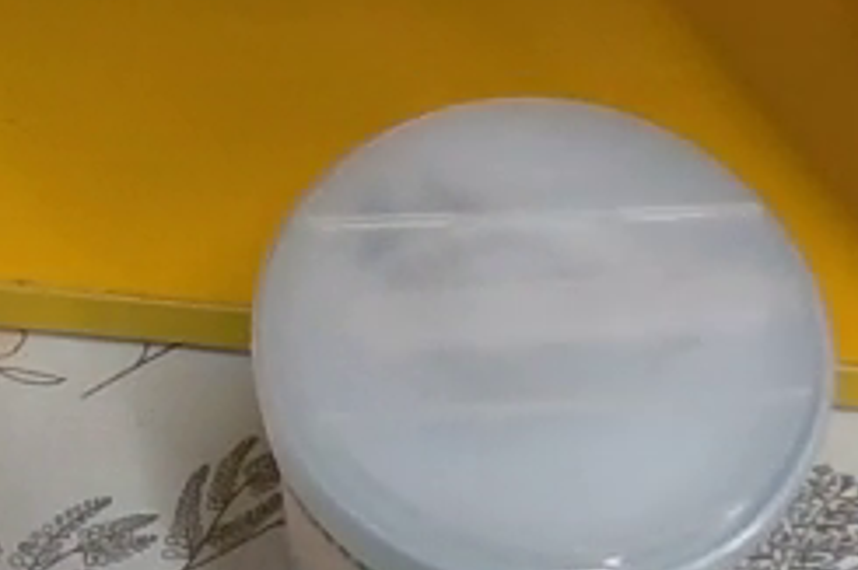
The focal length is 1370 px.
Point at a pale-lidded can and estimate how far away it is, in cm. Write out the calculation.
Pixel: (541, 421)
Opposite edges: (276, 457), (830, 375)
Size in the image = √((830 − 276)² + (457 − 375)²) = 560 px
True size ≈ 6.5 cm
Distance = focal length × true size ÷ size in the image = 1370 × 6.5 ÷ 560 = 15.9 cm
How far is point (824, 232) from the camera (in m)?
0.240
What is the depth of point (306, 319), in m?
0.154
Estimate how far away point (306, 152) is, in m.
0.238
